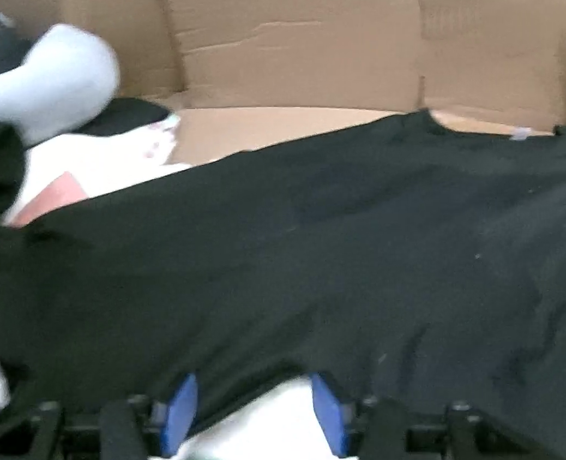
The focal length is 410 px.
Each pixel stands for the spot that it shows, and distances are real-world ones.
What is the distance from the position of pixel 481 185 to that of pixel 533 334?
144mm

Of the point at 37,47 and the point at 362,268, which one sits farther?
the point at 37,47

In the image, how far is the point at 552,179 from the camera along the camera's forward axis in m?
0.314

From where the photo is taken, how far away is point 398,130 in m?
0.360

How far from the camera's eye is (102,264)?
0.230 m

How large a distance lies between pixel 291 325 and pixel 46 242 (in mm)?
172

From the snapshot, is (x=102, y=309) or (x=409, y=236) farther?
(x=409, y=236)

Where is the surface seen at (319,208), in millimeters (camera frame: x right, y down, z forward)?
(26, -15, 285)

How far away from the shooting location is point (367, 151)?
337 millimetres

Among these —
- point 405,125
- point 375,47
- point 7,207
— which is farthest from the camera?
point 375,47

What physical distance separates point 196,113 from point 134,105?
0.098 m

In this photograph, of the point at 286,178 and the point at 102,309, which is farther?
the point at 286,178

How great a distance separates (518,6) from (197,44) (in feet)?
1.254

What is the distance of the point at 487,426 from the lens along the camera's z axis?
0.077 metres

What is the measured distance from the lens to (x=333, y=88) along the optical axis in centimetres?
46.9

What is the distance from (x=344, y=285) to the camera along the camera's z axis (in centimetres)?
23.6

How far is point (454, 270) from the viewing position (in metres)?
0.242

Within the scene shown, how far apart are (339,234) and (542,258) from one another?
0.494 feet

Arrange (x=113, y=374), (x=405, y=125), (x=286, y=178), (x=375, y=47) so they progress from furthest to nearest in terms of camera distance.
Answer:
1. (x=375, y=47)
2. (x=405, y=125)
3. (x=286, y=178)
4. (x=113, y=374)

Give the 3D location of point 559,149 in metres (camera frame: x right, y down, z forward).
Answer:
(0.296, -0.094, 0.352)

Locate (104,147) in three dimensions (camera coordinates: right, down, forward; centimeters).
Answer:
(-15.3, -7.5, 32.4)

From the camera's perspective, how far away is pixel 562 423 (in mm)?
157

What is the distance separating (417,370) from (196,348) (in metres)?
0.117
